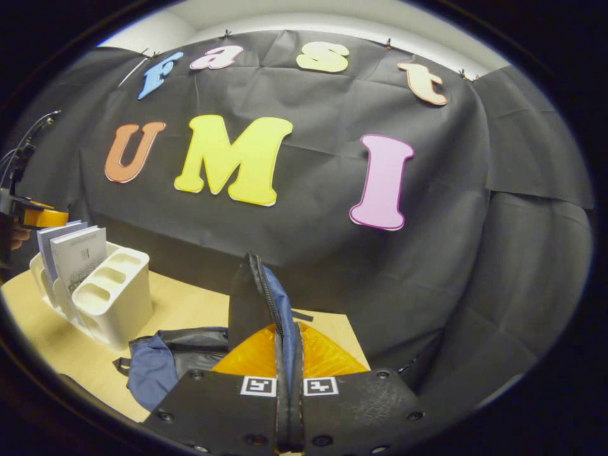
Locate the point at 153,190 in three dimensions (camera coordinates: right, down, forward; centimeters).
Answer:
(-53.9, -17.2, 60.3)

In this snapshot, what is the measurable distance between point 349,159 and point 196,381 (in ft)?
2.02

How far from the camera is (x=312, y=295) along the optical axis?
2.105 ft

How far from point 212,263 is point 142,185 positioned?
446mm

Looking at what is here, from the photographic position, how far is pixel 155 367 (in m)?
0.23

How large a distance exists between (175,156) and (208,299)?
57.6 centimetres

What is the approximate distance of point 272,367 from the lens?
0.07 meters

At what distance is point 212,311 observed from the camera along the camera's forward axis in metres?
0.54

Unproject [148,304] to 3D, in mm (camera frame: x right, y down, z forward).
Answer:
(-402, 217, 393)

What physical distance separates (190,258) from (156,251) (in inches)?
6.24

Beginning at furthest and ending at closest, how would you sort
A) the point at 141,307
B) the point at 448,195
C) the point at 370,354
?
1. the point at 370,354
2. the point at 448,195
3. the point at 141,307

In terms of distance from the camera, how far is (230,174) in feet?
1.95

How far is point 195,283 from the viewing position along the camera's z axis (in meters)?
0.64

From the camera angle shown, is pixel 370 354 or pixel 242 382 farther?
pixel 370 354

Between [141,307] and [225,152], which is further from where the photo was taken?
[225,152]

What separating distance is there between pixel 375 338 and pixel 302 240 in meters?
0.50

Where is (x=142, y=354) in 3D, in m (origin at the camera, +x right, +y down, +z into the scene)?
(-0.325, 0.286, 0.244)

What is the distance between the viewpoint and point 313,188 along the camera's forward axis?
0.58 metres

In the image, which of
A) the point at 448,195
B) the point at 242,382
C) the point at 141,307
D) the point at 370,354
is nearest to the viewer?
the point at 242,382

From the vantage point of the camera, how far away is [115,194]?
56.9 centimetres

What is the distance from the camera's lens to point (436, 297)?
1.898 feet

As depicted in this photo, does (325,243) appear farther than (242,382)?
Yes

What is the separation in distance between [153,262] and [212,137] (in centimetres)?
55.7
